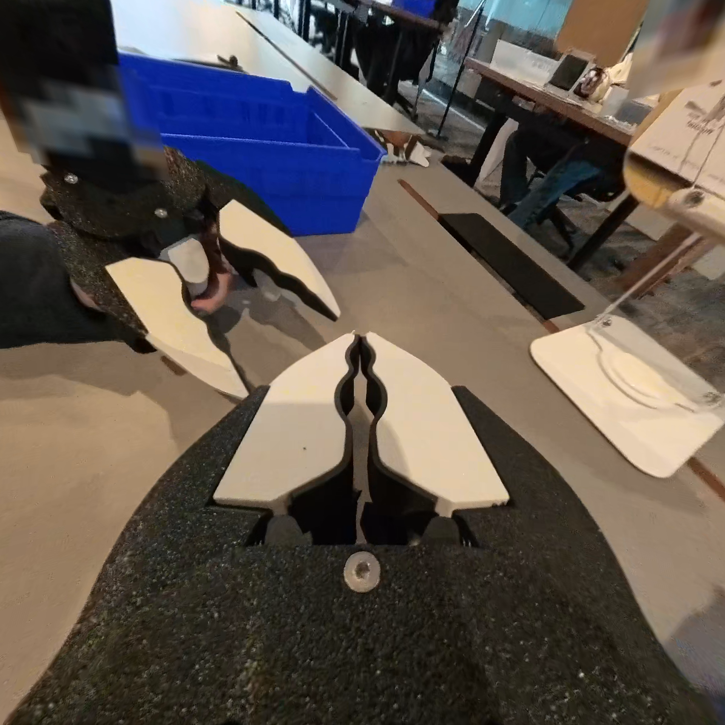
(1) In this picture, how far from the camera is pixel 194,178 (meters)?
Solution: 0.173
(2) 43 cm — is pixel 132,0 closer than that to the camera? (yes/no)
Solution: no
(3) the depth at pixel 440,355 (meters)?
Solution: 0.309
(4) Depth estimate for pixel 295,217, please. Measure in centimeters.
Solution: 35.1
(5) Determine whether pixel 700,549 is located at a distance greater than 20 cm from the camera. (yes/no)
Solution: yes
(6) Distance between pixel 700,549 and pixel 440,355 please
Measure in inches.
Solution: 10.0
